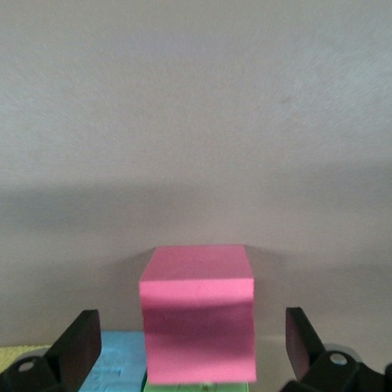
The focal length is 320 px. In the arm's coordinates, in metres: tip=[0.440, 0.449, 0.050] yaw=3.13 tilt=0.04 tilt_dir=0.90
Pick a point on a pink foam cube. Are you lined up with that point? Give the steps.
Pink foam cube: at (198, 311)
Where the gripper would land: (194, 311)
Offset right in the image ~ 0.002 m
Offset up in the image ~ 0.000 m
Image right, in the arm's axes = (cos(yaw), sin(yaw)) = (cos(3.13), sin(3.13)) = (-1.000, 0.012)
Image up, in the arm's axes = (-sin(yaw), cos(yaw)) = (-0.012, -1.000)
Move = offset right * image right + offset up * image up = 0.002 * (-1.000, 0.012) + 0.000 * (-0.012, -1.000) = (-0.002, 0.000) m
New position = tip + move = (0.440, 0.449) + (-0.002, 0.000) = (0.438, 0.449) m
Length of the move = sqrt((-0.002)**2 + 0.000**2) = 0.002 m
Lined up (within 0.02 m)? 0.002 < 0.02, so yes
